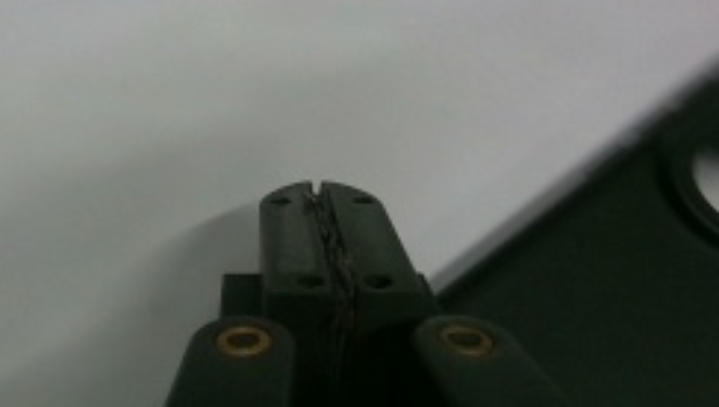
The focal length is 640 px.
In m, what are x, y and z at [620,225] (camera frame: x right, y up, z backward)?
(0.042, -0.004, -0.114)

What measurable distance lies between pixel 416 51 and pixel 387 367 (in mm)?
78

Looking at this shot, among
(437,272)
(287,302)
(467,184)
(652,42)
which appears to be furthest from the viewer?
(652,42)

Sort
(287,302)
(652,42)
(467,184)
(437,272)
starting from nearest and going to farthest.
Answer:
1. (287,302)
2. (437,272)
3. (467,184)
4. (652,42)

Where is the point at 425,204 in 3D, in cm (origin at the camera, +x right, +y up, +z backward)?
(1.2, 0.0, -12.0)

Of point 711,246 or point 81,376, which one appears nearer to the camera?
point 81,376

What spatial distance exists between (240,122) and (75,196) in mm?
33

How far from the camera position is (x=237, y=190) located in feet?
0.37

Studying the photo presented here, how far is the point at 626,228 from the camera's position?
11.4cm

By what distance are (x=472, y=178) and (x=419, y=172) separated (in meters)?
0.01

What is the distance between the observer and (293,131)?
0.399ft

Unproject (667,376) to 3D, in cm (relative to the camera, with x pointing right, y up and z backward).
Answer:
(4.6, -2.6, -10.6)

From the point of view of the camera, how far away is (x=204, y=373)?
0.06 meters

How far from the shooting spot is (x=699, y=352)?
108 mm

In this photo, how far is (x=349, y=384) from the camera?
7.8cm

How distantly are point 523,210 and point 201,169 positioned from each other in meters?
0.06

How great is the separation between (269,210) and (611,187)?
65 millimetres

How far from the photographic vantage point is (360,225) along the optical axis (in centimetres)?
8.9

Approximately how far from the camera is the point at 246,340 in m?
0.07

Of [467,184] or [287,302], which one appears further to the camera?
[467,184]

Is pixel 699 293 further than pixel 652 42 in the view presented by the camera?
No

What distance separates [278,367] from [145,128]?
0.07 meters

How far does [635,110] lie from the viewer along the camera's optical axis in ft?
0.46
